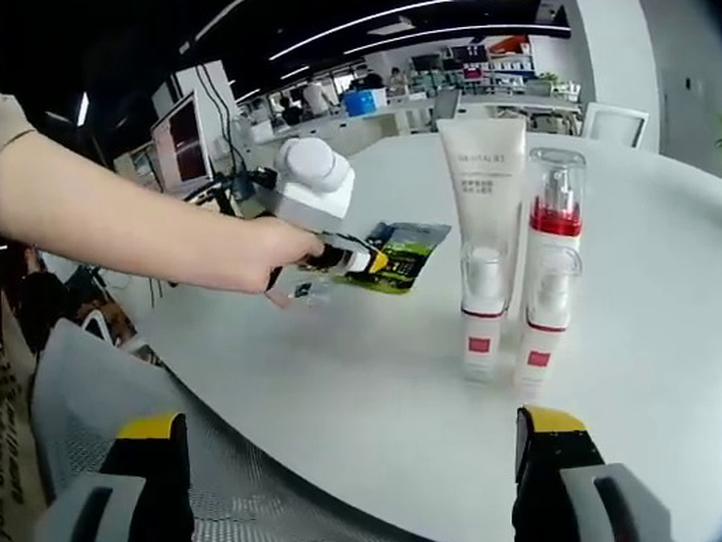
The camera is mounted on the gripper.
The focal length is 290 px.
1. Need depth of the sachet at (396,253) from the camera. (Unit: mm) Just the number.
396
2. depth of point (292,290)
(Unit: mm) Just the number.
389
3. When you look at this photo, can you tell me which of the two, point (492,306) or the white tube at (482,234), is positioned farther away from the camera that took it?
white tube at (482,234)
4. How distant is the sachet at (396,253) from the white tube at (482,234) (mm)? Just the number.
204
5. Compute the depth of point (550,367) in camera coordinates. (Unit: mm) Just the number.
162
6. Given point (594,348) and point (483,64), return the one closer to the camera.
point (594,348)
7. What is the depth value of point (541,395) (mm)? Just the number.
181
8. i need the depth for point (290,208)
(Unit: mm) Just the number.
224
